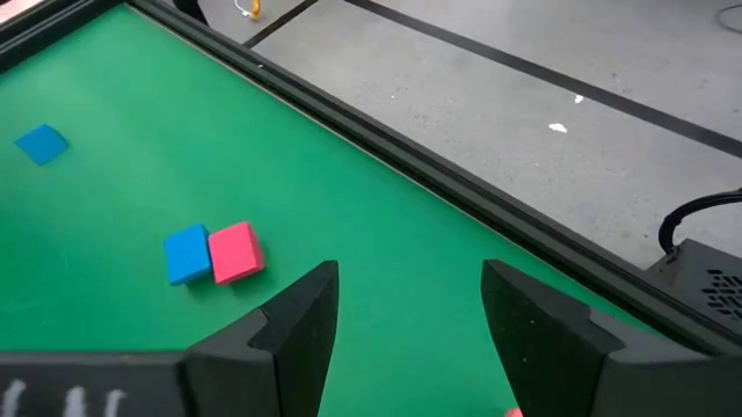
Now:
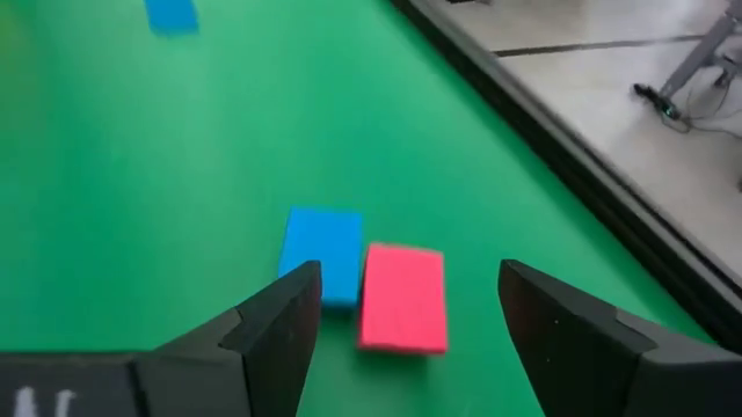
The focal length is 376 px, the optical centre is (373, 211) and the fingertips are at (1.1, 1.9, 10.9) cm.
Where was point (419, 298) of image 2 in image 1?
[238, 249]
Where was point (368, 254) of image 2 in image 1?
[209, 241]
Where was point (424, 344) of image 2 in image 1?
[245, 268]
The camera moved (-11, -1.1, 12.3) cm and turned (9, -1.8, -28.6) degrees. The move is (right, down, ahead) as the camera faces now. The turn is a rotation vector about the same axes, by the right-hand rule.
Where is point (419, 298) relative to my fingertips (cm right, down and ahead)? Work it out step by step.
In image 1: (238, 249)
Lens distortion: small
Corrected for the turn = (238, 249) rotated by (-9, 1.8, 28.6) degrees = (233, 239)
Disparity in x = 233 - 419 = -186 px
Pixels from centre = 233 - 373 = -140 px
Depth = (focal length * move right - pixels from centre * move ahead) / disparity = (376 * (-11) - (-140) * 12.3) / (-186) = (-4136 - (-1722)) / (-186) = -2414 / (-186) = 13.0 cm
Right of the camera = (x - centre x) * depth / focal length = (419 - 373) * 13.0 / 376 = 1.6 cm
Down from the camera = (y - centre y) * depth / focal length = (298 - 211) * 13.0 / 376 = 3.0 cm
Offset = (right, down, depth) - fingertips = (1.6, 3.0, 13.0) - (1.1, 1.9, 10.9) = (0.5, 1.1, 2.1) cm
Between the fingers? no
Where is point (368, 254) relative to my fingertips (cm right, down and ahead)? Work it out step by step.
In image 1: (209, 241)
Lens distortion: small
Corrected for the turn = (209, 241) rotated by (-9, 1.8, 28.6) degrees = (212, 218)
Disparity in x = 212 - 368 = -156 px
Pixels from centre = 212 - 373 = -161 px
Depth = (focal length * move right - pixels from centre * move ahead) / disparity = (376 * (-11) - (-161) * 12.3) / (-156) = (-4136 - (-1980.3)) / (-156) = -2155.7 / (-156) = 13.8 cm
Right of the camera = (x - centre x) * depth / focal length = (368 - 373) * 13.8 / 376 = -0.2 cm
Down from the camera = (y - centre y) * depth / focal length = (254 - 211) * 13.8 / 376 = 1.6 cm
Offset = (right, down, depth) - fingertips = (-0.2, 1.6, 13.8) - (1.1, 1.9, 10.9) = (-1.3, -0.3, 2.9) cm
Between the fingers? no
